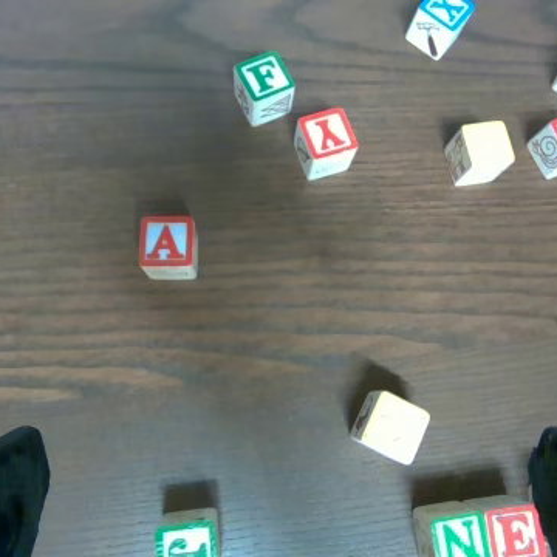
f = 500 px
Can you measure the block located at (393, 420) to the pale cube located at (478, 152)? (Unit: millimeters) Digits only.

174

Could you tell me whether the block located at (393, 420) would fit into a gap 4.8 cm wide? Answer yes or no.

Yes

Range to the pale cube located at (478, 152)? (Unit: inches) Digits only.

12.5

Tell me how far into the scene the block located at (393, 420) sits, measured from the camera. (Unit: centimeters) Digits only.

27.3

